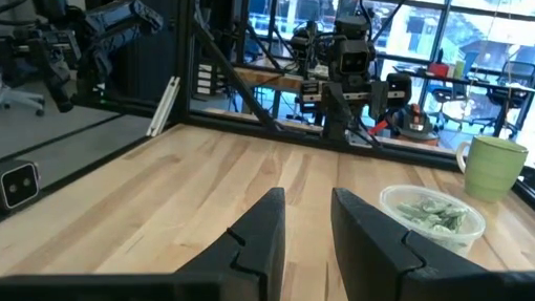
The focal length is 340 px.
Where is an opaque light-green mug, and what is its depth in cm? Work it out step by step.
Location: (491, 169)
Edge pixels: (477, 198), (497, 138)
Size in pixels = √((497 − 477)² + (198 − 138)²) = 63 px
Real size ≈ 11.2 cm
Depth = focal length × real size / size in pixels = 340 × 11.2 / 63 = 60.4 cm
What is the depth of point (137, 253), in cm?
35.7
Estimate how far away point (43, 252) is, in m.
0.337
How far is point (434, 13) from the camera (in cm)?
427.6
